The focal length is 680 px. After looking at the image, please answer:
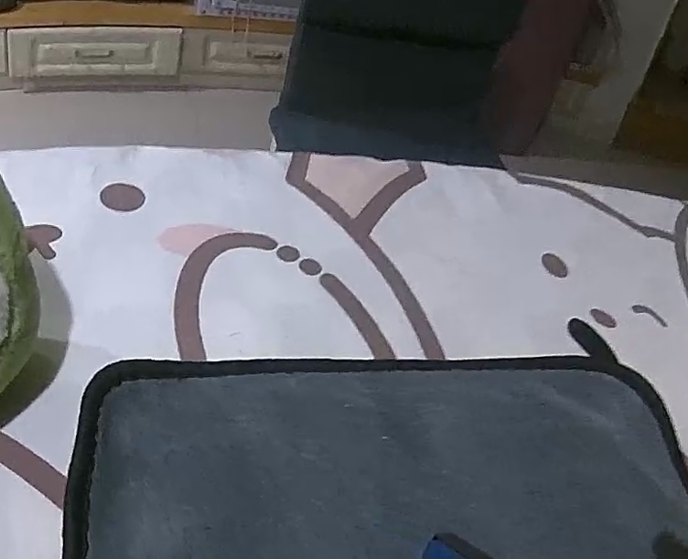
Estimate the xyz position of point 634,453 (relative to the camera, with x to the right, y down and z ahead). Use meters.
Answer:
(0.146, 0.078, 0.308)

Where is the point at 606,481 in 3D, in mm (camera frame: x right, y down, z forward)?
(124, 87, 290)

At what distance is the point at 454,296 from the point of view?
36.5cm

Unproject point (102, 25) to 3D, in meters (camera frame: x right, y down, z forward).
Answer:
(-0.612, -0.709, 1.683)

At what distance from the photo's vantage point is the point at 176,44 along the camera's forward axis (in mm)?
1802

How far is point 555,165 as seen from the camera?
7.268ft

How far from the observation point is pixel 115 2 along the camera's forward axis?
173.8 centimetres

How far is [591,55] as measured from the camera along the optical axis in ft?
7.141

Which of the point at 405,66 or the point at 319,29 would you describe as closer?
the point at 319,29

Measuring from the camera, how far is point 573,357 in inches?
13.72

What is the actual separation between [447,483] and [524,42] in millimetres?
1784

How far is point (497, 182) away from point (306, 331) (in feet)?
0.705

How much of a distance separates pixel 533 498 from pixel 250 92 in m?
1.869

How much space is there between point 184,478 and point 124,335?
0.081 m

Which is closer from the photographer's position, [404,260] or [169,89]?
[404,260]

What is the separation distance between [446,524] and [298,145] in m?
0.861

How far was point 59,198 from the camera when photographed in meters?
0.339

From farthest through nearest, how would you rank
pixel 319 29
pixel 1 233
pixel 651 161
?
pixel 651 161 → pixel 319 29 → pixel 1 233

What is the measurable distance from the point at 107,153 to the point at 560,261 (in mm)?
283

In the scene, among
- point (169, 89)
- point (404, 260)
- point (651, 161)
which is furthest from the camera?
point (651, 161)

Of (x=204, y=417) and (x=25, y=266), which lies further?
(x=204, y=417)

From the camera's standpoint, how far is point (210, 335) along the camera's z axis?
300 mm

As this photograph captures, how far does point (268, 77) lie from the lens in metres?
1.959
